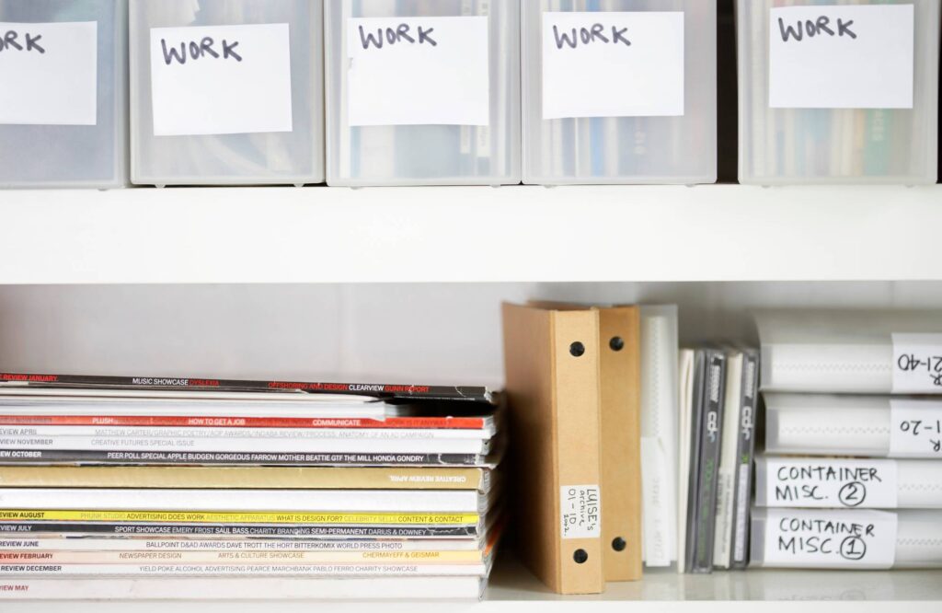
(1) How much more remote from the camera is the white archive box file at (x=660, y=433) than the white label on bin at (x=221, y=80), in millimeters? Leave out the unit.
Solution: 106
(2) Looking at this photo, what's the depth of the binder spine at (x=578, y=450), in millimeters? Leave out the unit.
Solution: 741
(3) Distance of the box file label at (x=613, y=64) from camera < 920 mm? (Y/N)
Solution: Y.
(4) What's the 3D distance the binder spine at (x=578, y=450) to the white archive box file at (x=660, y=433), in millimeters? Leave out the unit.
Solution: 77
(5) Checking: how far is the spot at (x=881, y=124) from my camera right now, in millimeters? Leave out the unit.
Solution: 685
